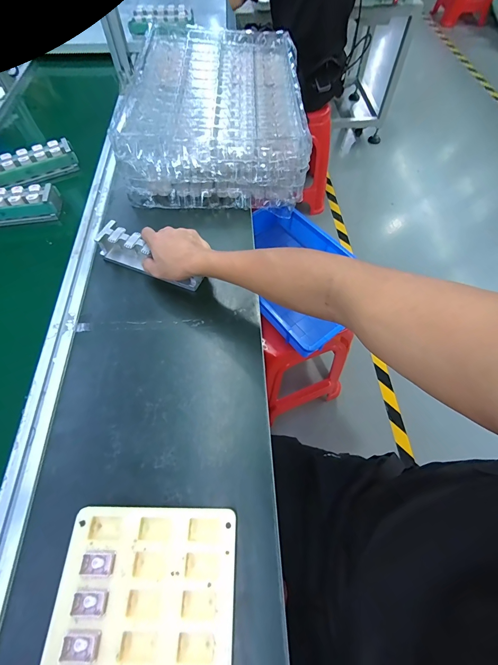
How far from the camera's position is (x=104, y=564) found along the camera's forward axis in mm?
329

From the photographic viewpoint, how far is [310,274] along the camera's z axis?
1.077 feet

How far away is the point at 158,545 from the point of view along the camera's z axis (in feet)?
1.11

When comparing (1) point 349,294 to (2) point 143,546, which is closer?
(1) point 349,294

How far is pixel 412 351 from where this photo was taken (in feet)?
0.74

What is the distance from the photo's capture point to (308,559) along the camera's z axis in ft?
1.43

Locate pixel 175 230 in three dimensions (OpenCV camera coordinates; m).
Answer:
(-0.118, -0.161, 0.489)

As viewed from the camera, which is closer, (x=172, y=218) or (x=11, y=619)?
(x=11, y=619)

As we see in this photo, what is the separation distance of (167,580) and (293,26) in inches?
59.57

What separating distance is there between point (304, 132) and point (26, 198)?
1.811ft

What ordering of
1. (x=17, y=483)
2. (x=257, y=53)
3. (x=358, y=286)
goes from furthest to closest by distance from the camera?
(x=257, y=53) → (x=17, y=483) → (x=358, y=286)

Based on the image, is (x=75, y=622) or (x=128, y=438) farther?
(x=128, y=438)

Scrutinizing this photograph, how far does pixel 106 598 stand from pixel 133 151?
638 mm

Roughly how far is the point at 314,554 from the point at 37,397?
0.45 meters

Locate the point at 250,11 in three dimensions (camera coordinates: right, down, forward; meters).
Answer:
(0.009, -1.540, 1.475)

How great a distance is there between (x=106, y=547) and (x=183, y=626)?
0.365ft

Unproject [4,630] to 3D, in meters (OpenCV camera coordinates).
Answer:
(-0.253, 0.308, 0.318)

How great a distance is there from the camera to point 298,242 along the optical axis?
0.92 m

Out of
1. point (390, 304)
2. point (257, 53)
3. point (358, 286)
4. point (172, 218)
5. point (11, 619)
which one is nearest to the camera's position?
point (390, 304)

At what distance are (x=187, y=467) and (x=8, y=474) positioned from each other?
22.3 centimetres

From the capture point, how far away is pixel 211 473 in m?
0.39

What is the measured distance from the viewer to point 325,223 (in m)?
1.68

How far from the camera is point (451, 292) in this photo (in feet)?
0.72
